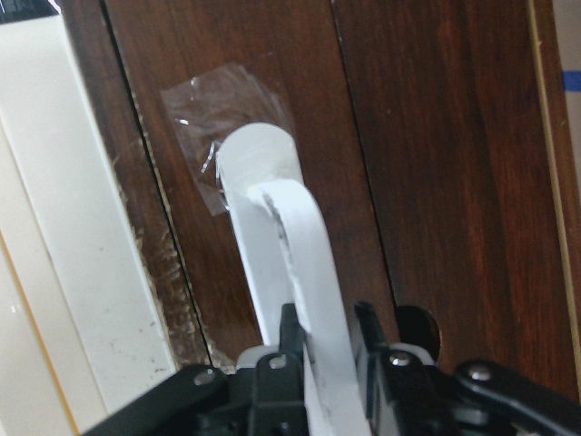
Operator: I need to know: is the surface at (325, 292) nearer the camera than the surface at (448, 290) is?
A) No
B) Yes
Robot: B
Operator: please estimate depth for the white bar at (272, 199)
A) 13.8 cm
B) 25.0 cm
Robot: A
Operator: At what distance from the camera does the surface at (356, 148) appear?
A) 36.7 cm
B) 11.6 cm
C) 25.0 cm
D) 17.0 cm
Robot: D
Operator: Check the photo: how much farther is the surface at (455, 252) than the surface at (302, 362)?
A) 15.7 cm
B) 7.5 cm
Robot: B
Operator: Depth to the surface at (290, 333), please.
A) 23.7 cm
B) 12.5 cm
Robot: B
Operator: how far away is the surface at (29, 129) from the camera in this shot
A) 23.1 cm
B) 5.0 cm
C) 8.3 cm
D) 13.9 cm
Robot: D
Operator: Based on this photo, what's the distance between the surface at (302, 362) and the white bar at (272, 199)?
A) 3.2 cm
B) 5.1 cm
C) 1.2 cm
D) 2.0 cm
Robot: B
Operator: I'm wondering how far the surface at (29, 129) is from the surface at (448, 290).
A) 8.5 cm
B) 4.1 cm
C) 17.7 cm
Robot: C
